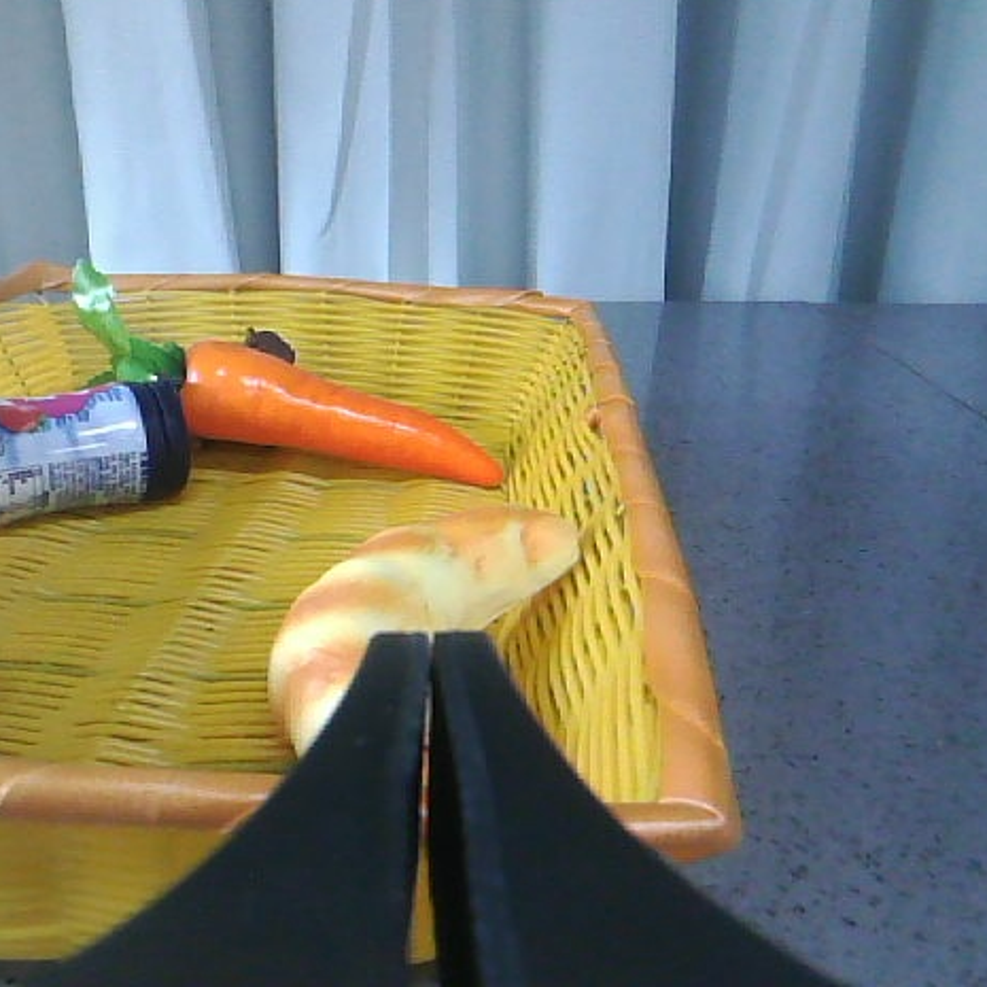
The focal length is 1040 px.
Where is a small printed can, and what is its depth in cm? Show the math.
Location: (102, 444)
Opposite edges: (64, 393), (83, 506)
Span in the image = sqrt((83 - 64)^2 + (506 - 393)^2) = 115 px
True span ≈ 4.3 cm
Depth = focal length * true span / span in the image = 1040 * 4.3 / 115 = 38.9 cm
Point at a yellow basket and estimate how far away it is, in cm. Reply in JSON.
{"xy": [117, 741], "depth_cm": 28.5}
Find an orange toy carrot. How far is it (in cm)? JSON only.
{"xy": [245, 393], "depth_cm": 42.8}
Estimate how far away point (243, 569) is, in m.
0.375
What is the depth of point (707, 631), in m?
0.353
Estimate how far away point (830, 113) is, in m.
0.712
